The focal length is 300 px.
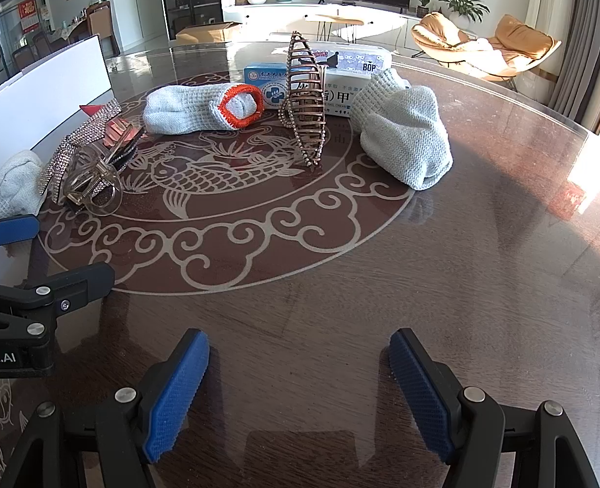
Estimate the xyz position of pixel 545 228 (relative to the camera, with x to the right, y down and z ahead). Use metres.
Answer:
(0.183, -0.014, 0.170)

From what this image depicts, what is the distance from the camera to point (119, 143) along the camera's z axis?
17.5 cm

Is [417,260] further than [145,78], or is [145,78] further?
[145,78]

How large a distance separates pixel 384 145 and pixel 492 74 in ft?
5.441

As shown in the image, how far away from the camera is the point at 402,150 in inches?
6.72

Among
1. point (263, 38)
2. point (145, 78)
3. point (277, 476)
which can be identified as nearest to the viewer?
point (277, 476)

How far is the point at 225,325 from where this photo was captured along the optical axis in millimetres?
129

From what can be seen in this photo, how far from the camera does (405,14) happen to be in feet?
6.197

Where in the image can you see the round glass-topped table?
[509, 237]

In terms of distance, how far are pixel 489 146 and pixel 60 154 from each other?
355 millimetres

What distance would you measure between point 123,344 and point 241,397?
0.206ft

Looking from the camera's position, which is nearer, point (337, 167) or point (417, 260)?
point (417, 260)

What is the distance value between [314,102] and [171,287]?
0.523 feet

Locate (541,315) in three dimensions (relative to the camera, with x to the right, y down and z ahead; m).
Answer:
(0.138, 0.039, 0.127)

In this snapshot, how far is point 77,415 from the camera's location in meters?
0.056

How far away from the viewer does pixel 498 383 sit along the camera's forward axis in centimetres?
10.6

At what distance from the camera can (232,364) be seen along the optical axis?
4.62 inches

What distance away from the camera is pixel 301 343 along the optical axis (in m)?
0.124
